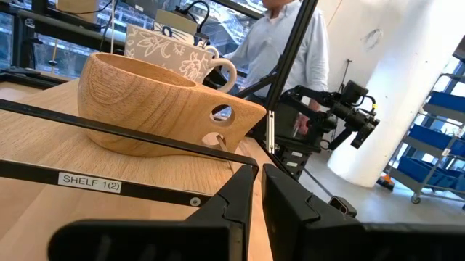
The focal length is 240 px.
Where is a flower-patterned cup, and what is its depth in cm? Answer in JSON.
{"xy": [150, 47], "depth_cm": 24.1}
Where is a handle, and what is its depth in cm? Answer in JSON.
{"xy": [219, 61], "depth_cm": 30.8}
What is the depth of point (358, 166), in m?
3.040
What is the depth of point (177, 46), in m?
0.244
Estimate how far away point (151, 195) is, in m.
0.157
